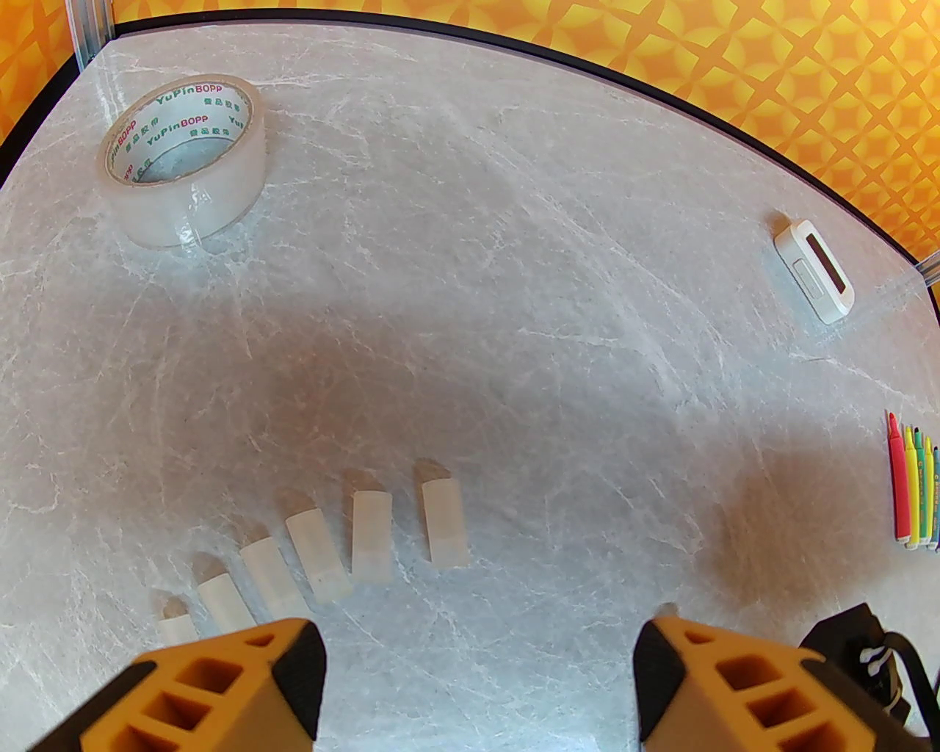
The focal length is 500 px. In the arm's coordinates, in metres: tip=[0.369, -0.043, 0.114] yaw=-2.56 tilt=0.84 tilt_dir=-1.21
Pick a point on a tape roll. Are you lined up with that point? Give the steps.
Tape roll: pixel (178, 210)
Where the gripper would land, going straight down: (382, 592)
Error right in the image ~ -0.109 m
Error up in the image ~ 0.155 m
Image right, in the arm's axes = (cos(yaw), sin(yaw)) = (cos(-2.56), sin(-2.56)) = (-0.836, -0.549)
Image up, in the arm's axes = (-sin(yaw), cos(yaw)) = (0.549, -0.836)
Move = error right * image right + error up * image up = -0.109 * (-0.836, -0.549) + 0.155 * (0.549, -0.836) = (0.176, -0.070) m
Goal = tip + move = (0.369, -0.043) + (0.176, -0.070) = (0.545, -0.113) m
Distance to move = sqrt(0.176**2 + (-0.070)**2) = 0.189 m
Lined up (within 0.02 m)? 0.189 >= 0.02, so no
